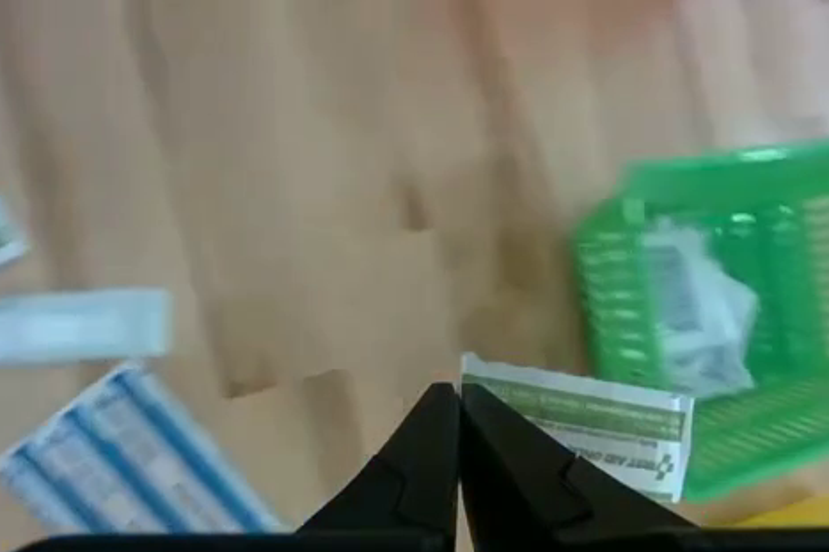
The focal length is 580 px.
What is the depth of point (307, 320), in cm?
21.0
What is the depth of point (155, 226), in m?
0.20
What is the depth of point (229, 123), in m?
0.20
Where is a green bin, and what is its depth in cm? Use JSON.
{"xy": [773, 320], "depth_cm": 27.0}
